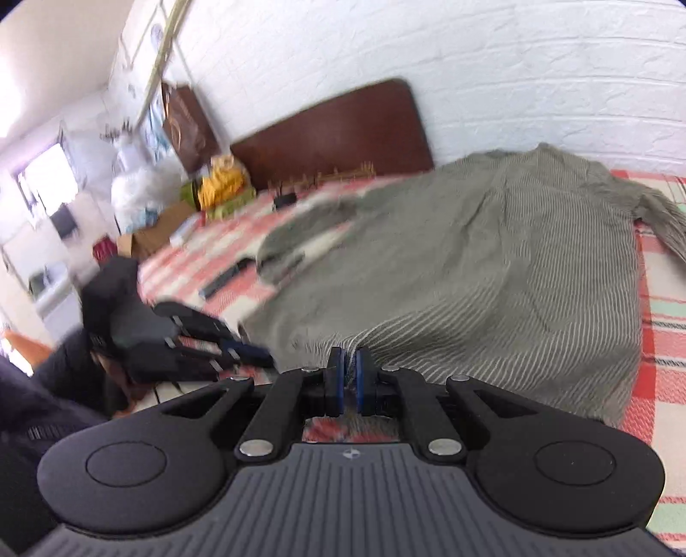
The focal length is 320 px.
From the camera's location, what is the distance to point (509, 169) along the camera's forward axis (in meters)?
0.50

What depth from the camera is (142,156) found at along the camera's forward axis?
68.59 inches

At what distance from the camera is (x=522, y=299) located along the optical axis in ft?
0.94

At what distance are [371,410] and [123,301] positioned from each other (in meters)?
0.28

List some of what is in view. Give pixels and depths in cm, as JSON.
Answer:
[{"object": "shirt", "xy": [492, 274], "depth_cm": 32.2}]

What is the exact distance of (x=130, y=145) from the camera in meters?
1.68

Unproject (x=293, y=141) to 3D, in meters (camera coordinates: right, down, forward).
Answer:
(-0.176, -0.424, 0.928)

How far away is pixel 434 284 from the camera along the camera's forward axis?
0.36 m

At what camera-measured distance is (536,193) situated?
0.41m

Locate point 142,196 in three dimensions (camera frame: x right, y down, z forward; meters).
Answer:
(-1.003, -0.395, 1.293)

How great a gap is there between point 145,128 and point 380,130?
175.5cm

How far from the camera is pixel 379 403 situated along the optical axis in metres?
0.09

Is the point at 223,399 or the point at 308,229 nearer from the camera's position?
the point at 223,399

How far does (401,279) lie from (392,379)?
313 mm

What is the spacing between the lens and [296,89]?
81.1 centimetres

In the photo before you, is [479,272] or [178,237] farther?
[178,237]

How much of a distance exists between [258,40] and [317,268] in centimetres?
77.9

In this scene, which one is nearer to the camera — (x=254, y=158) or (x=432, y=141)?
(x=432, y=141)
